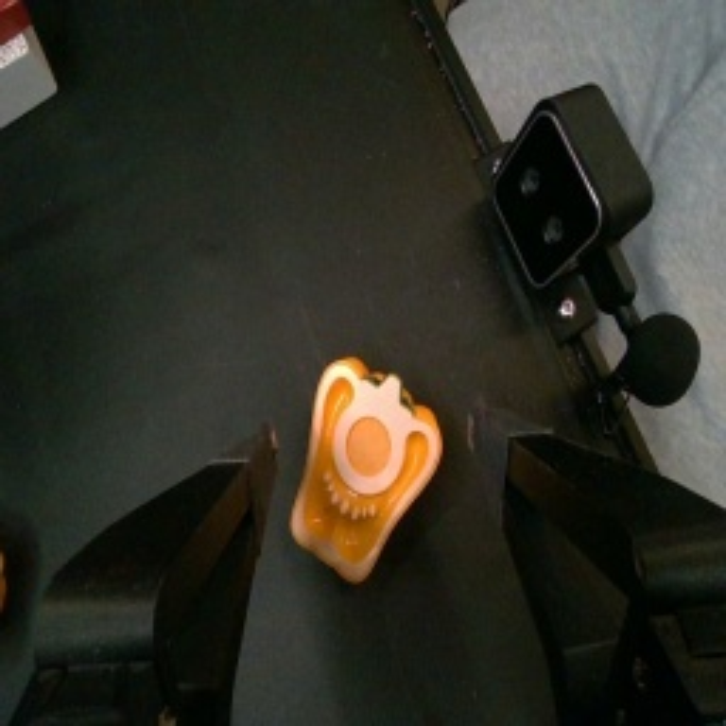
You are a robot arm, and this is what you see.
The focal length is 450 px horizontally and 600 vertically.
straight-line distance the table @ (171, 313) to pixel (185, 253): 0.022 m
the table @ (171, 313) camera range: 0.201 m
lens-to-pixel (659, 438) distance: 0.271 m
